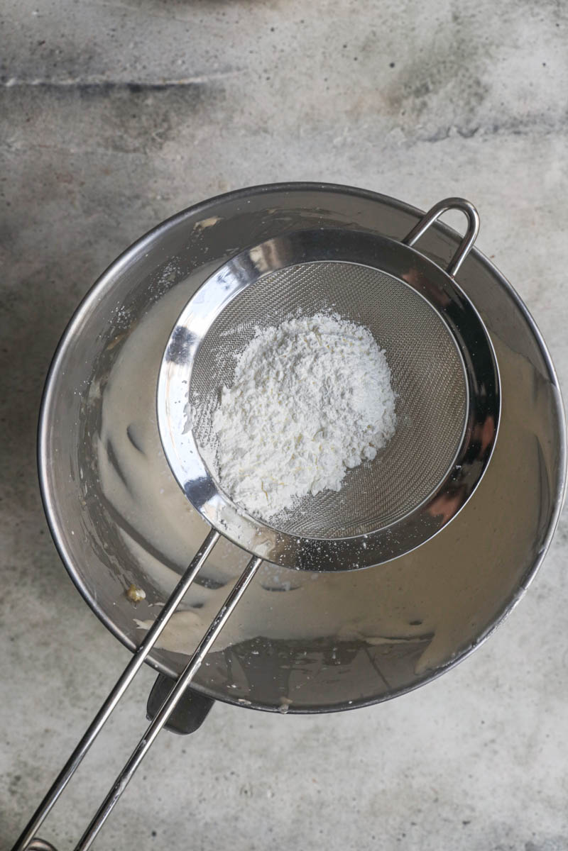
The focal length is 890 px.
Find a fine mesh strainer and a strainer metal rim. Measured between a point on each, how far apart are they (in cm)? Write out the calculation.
Fine mesh strainer: at (418, 378), depth ≈ 43.1 cm
Strainer metal rim: at (463, 457), depth ≈ 42.0 cm
Gap in the image plane ≈ 4.3 cm
Depth gap = 43.1 − 42.0 = 1.1 cm
Distance = √(gap in the image plane² + depth gap²) = √(4.3² + 1.1²) = 4.4 cm
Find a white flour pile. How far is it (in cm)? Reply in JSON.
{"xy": [302, 412], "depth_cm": 40.7}
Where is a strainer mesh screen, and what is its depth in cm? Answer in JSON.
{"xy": [410, 379], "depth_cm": 43.3}
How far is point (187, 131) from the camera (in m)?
0.47
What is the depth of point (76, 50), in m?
0.47
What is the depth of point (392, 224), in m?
0.42
